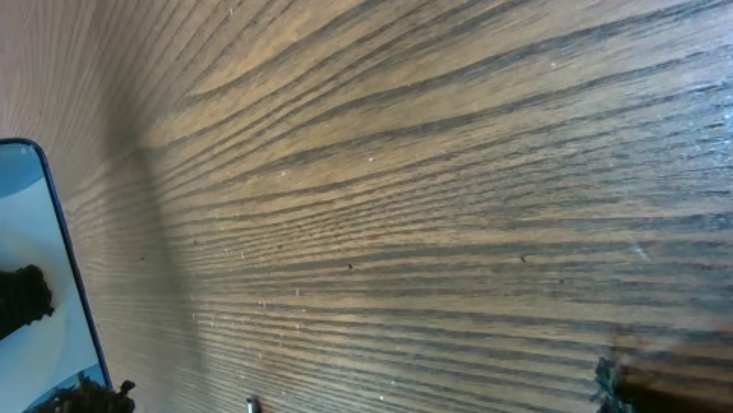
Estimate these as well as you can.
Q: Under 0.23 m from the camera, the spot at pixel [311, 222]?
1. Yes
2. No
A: 1. Yes
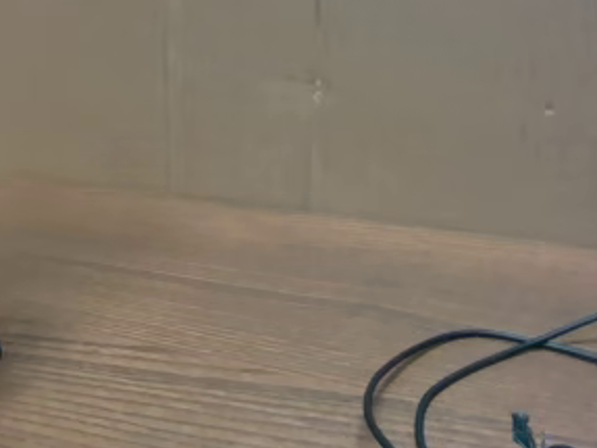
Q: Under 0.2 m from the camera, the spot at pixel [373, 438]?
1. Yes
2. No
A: 2. No
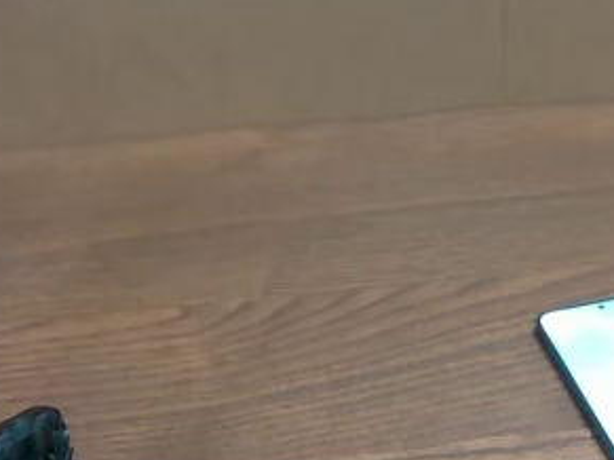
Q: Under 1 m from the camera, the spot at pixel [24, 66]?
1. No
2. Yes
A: 2. Yes
